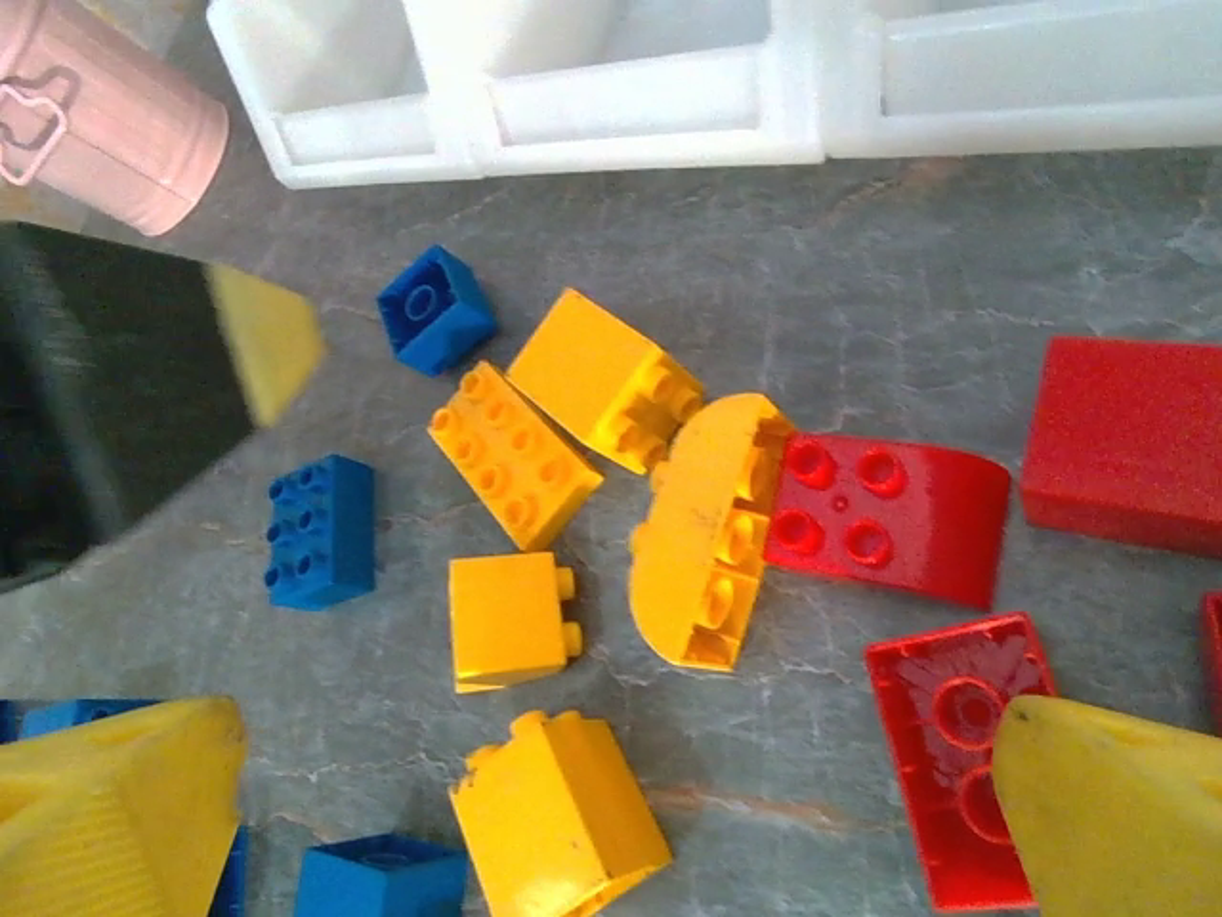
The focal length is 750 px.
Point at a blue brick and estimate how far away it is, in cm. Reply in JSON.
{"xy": [434, 310], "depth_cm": 25.5}
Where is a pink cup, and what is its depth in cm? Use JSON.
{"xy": [104, 123], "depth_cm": 37.3}
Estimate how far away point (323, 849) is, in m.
0.202
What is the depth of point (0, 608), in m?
0.399
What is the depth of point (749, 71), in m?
0.186
